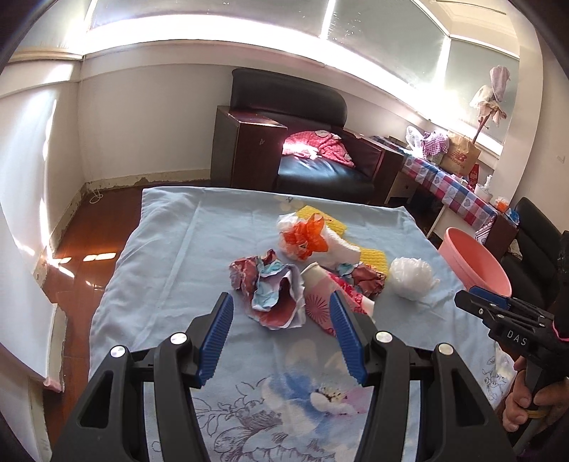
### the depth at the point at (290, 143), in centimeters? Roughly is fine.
About 111 cm

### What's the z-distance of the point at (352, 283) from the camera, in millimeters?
About 231 mm

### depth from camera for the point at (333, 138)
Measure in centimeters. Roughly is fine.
About 120 cm

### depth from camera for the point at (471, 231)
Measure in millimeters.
About 1099 mm

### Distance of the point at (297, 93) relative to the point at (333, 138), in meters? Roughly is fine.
About 0.37 m

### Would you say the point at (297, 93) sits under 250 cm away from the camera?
Yes

